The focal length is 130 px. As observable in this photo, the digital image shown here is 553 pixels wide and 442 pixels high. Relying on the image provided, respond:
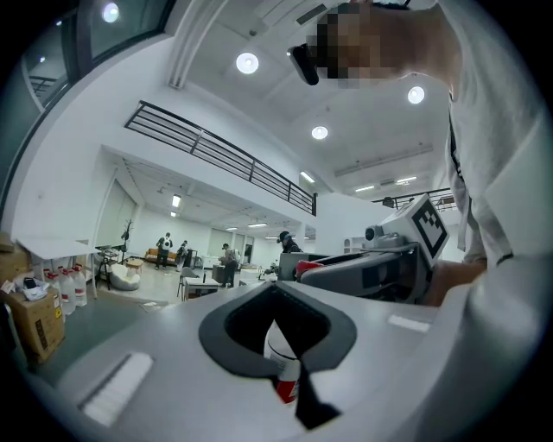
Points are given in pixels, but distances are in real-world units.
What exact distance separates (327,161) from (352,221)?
3496mm

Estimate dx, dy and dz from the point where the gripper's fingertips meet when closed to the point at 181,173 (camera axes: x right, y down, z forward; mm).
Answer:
(-1708, -860, 1967)

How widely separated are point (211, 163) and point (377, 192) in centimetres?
904.2

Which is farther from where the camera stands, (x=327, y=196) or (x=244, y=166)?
(x=327, y=196)

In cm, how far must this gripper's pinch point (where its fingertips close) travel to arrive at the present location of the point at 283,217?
400.0

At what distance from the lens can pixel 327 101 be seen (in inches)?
128.33

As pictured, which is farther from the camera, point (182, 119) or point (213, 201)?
point (213, 201)

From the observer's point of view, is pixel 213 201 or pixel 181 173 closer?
pixel 181 173

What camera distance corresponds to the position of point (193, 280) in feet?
7.054

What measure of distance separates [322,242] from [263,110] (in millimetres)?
5021

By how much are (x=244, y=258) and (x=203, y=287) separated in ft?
15.515

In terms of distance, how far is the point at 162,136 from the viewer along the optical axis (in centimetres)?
193.1

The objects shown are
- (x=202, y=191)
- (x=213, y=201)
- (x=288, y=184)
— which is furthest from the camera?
(x=288, y=184)

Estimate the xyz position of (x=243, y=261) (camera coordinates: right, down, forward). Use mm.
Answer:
(-1589, 2388, 6684)

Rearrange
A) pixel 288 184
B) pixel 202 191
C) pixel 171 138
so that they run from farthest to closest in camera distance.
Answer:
pixel 288 184 → pixel 202 191 → pixel 171 138

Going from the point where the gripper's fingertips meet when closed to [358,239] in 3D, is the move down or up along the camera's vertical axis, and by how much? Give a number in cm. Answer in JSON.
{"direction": "down", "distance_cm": 66.6}

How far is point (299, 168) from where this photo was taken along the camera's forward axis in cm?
543.7

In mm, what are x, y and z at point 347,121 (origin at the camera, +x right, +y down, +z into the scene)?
(2762, -3533, 3739)

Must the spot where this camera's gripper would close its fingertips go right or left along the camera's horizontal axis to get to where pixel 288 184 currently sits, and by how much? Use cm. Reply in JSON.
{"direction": "right", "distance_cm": 54.6}

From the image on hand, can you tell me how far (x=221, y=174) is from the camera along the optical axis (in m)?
2.661

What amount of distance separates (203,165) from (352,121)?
16.973ft

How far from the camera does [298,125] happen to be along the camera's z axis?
4.379 meters

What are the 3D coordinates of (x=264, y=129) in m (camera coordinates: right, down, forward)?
(-0.263, -2.943, 3.846)

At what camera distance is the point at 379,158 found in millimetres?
4796

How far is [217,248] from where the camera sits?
21.459 feet

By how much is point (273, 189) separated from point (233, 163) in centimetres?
144.2

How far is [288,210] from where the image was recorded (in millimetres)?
4083
